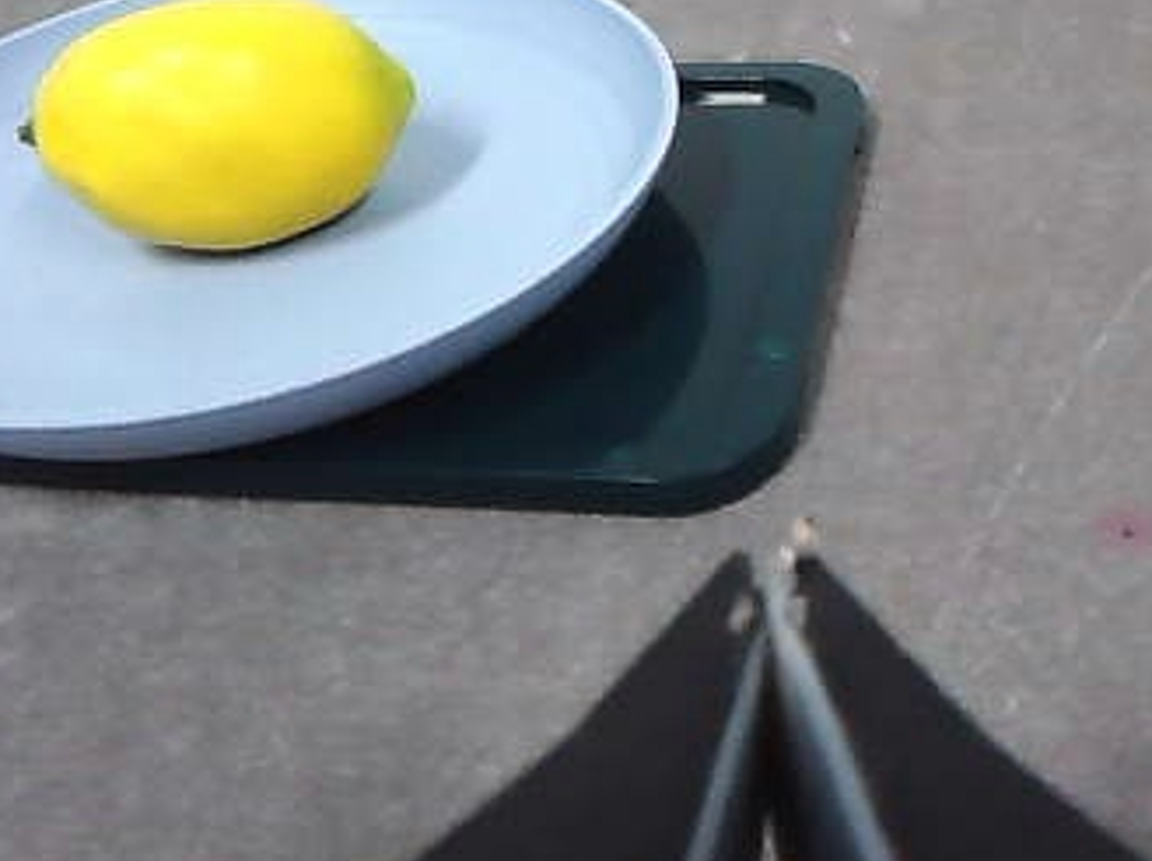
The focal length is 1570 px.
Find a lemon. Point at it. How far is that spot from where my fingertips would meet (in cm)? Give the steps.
Where the fingertips would meet: at (783, 668), depth: about 12.3 cm
Lemon: at (225, 120), depth: about 33.1 cm
Forward = object depth - fingertip depth = 33.1 - 12.3 = 20.8 cm
Right of the fingertips: about -11.5 cm
Down from the fingertips: about -6.5 cm
Total distance = sqrt(forward^2 + right^2 + down^2) = sqrt(20.8^2 + (-11.5)^2 + (-6.5)^2) = 24.6 cm
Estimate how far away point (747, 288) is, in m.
0.341
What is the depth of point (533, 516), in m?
0.298
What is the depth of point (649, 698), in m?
0.101
